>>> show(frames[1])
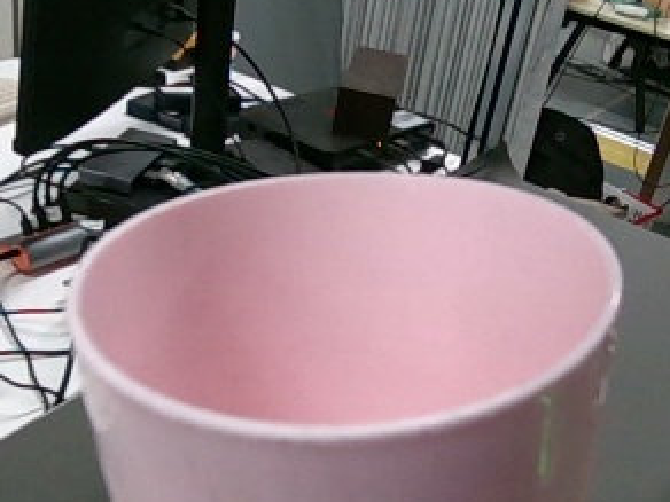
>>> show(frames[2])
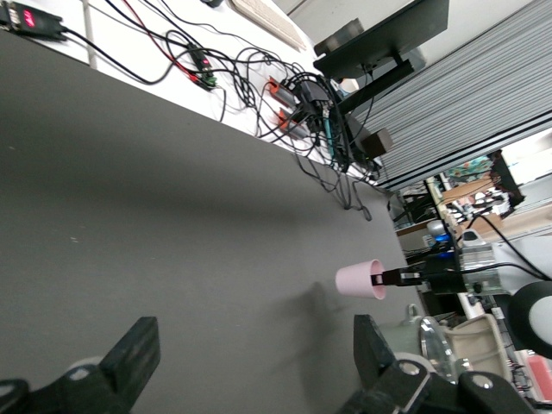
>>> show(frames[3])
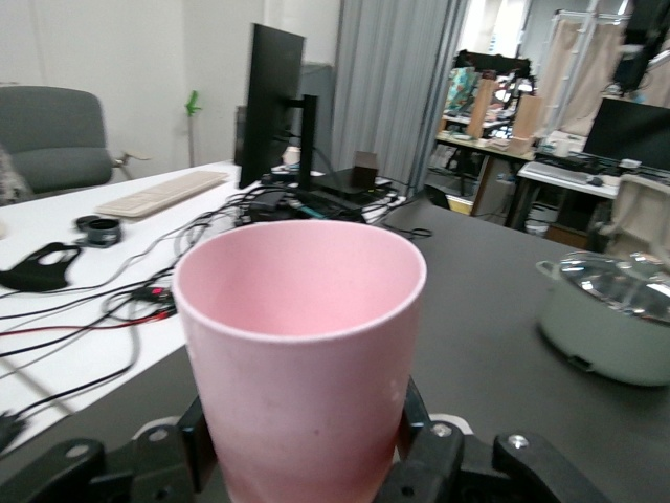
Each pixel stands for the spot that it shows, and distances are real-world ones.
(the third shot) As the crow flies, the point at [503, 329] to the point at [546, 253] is 19.4 in.
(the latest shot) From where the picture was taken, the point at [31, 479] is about 3.8 in away.
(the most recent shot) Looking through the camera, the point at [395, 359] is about 3.8 in away.
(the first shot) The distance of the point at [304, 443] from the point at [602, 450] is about 30.2 in.
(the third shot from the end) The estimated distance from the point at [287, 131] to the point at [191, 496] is 45.0 in.
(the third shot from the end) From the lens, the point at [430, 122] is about 53.5 in away.
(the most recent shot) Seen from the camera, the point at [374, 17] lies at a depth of 90.5 in.
